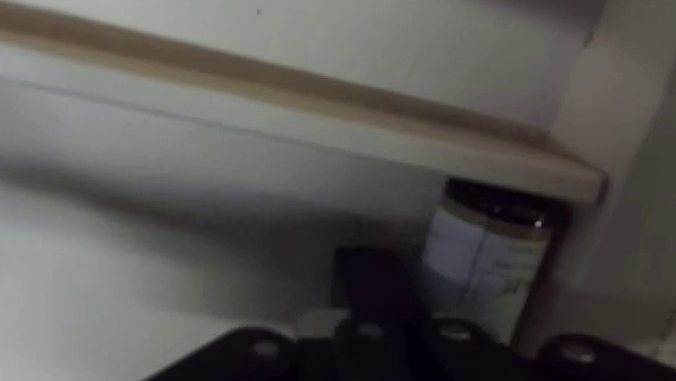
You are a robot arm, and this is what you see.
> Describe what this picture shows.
A dim, blurry, tilted view of a pale shelf with a dark-topped container with a light label beneath it, and the dark parts of a gripper along the bottom edge.
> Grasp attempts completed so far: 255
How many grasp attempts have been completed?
255 attempts
> Does the point seen at (151, 68) sit beyond the 0.06 meters mark from the camera?
Yes.
> how much deeper in the frame is the bottle seen at (482, 264) than point (389, 374)
0.053 meters.
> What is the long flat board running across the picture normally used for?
Holding things up as a shelf
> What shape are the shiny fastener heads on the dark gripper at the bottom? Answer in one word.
Round
> From where the camera stands, is point (285, 289) or point (512, 356) closer?
Point (512, 356).
